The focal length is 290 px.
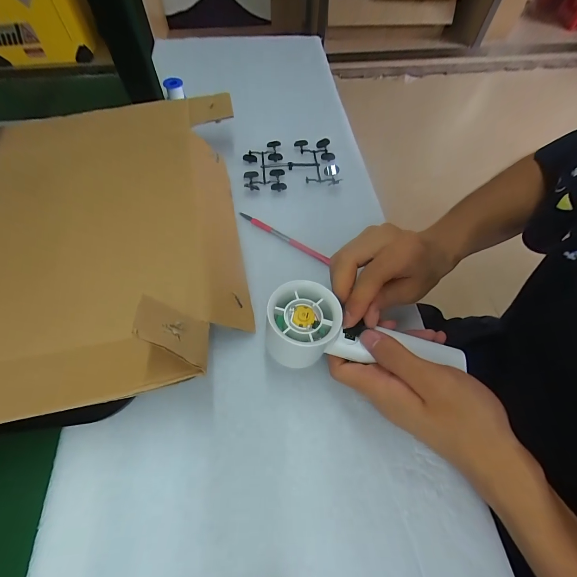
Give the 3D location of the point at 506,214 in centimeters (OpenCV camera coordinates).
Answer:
(22.4, -7.5, 30.9)

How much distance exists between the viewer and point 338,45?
6.769 feet

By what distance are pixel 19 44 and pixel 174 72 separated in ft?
5.424

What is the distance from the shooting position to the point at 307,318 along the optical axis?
0.221 meters

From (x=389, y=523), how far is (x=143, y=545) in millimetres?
175

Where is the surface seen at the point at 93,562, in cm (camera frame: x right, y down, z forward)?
(-13.3, 18.8, 18.5)

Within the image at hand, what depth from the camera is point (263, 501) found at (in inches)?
8.18

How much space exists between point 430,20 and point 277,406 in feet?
7.908

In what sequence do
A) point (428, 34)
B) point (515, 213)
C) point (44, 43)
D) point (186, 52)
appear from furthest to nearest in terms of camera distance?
point (428, 34)
point (44, 43)
point (186, 52)
point (515, 213)

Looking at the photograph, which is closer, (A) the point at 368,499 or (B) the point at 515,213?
(A) the point at 368,499

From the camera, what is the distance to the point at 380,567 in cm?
19.2

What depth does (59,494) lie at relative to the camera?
0.199 metres

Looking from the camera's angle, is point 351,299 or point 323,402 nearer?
point 351,299

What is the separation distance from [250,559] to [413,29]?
2.559 metres

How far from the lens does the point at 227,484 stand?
0.212 m

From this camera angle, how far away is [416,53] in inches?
79.43

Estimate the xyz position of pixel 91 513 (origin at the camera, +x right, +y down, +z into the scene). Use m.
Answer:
(-0.144, 0.164, 0.198)

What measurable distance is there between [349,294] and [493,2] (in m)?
2.554

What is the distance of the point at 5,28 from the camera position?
1.502m

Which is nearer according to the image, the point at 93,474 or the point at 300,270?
the point at 93,474

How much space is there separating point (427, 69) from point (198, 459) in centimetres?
265.2

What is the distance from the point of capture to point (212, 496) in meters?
0.208

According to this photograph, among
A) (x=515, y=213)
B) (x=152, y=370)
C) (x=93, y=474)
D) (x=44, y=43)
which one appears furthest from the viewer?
(x=44, y=43)
